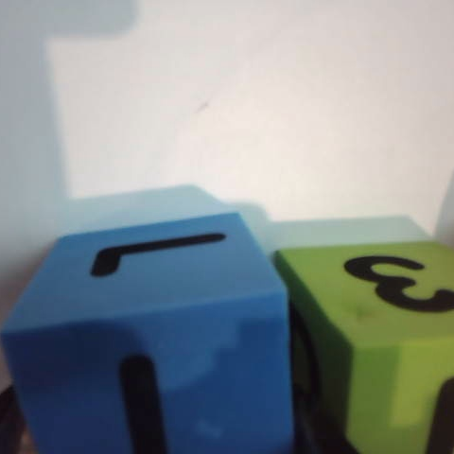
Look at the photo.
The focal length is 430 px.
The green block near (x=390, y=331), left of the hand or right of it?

Right

